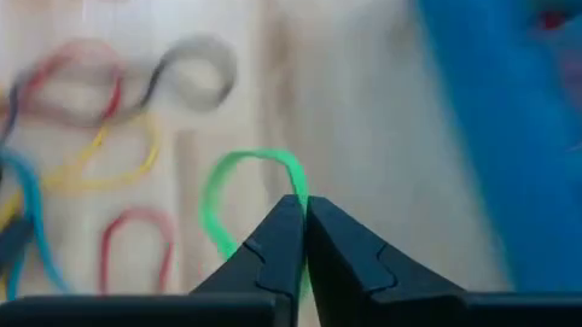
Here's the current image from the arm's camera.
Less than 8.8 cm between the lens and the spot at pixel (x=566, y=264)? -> No.
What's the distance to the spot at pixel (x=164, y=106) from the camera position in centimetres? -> 19.7
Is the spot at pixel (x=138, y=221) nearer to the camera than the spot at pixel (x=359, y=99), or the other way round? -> spot at pixel (x=138, y=221)
